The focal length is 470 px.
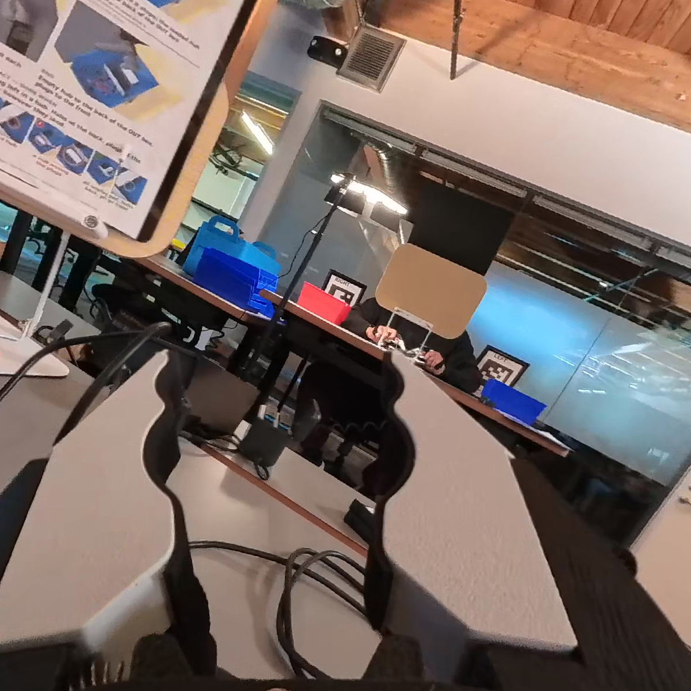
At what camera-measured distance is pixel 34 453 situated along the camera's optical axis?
32.0 cm

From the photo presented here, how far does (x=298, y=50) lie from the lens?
13.656 feet

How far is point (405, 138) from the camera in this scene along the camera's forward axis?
404.6 centimetres

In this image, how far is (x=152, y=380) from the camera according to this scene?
4.35 inches

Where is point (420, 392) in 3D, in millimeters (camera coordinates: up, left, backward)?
(-12, -17, -115)

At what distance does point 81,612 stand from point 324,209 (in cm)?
427.5

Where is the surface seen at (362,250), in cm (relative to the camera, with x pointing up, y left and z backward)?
(76.7, -10.8, -412.0)

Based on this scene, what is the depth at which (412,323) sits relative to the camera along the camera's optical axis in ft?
6.347

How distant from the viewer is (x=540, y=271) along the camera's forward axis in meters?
3.879

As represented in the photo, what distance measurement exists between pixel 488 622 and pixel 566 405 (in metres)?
4.068

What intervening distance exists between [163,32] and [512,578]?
1.970ft

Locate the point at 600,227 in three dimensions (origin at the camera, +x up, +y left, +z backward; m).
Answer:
(0.824, -1.814, -3.835)

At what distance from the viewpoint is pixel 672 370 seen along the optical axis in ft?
12.090

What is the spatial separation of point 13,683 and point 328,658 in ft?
0.953

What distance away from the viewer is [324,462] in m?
2.492

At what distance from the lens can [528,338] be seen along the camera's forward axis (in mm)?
3842
